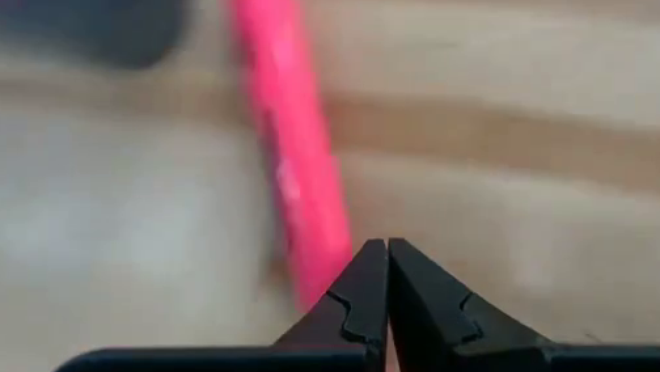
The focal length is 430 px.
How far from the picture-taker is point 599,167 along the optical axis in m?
0.106

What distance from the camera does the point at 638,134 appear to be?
104 mm

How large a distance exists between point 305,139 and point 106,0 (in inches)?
3.30

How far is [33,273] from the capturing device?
14.3 centimetres

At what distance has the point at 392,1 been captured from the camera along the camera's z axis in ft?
0.395

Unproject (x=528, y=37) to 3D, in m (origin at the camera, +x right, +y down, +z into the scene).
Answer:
(0.054, -0.040, 0.111)

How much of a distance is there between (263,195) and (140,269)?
0.046 meters

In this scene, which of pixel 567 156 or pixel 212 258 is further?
pixel 212 258

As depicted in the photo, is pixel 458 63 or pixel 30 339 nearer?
pixel 458 63

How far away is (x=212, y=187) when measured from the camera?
0.130 meters

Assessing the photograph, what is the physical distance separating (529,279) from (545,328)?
0.043 feet

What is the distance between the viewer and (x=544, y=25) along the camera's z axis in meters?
0.111

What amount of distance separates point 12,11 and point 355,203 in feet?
0.444

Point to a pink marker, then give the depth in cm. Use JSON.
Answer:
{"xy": [286, 155], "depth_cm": 11.7}

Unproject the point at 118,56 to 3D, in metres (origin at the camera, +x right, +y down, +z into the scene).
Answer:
(-0.067, -0.041, 0.138)

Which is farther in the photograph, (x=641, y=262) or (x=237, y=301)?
(x=237, y=301)

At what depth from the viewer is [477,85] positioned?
0.114 m

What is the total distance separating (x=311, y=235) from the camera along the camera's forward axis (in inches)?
4.51
